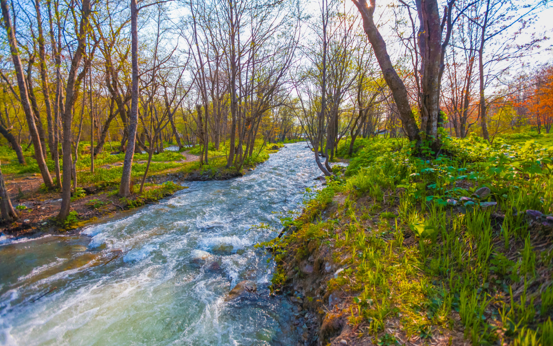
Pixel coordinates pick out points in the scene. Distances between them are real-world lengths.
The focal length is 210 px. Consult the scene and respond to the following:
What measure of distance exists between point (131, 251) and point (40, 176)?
9.50m

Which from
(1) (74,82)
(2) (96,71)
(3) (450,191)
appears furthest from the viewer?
(2) (96,71)

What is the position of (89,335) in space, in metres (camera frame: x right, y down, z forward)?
(-2.46, 2.13, 2.77)

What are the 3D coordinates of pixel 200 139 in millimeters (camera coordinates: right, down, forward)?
(-6470, -2894, 17969)

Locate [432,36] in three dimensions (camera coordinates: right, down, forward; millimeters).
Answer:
(3416, -2981, 4605)

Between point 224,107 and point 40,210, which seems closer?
point 40,210

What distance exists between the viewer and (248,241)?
5.01 m

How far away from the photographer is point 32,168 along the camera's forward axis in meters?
10.7

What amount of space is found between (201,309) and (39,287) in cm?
298

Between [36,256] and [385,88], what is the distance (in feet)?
50.8

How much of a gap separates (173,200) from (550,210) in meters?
9.16

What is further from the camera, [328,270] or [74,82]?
[74,82]

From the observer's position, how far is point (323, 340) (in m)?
2.27

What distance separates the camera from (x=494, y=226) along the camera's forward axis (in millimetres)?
2475

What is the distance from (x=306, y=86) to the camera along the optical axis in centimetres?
1105

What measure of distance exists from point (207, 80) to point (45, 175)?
32.4ft

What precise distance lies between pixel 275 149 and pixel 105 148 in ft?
66.4

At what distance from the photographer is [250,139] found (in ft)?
49.6

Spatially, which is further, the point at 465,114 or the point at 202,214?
the point at 465,114

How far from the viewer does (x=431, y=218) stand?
290 centimetres

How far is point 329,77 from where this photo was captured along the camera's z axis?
9.16m

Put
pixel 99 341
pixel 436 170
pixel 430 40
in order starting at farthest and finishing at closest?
pixel 430 40, pixel 436 170, pixel 99 341

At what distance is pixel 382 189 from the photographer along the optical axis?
178 inches
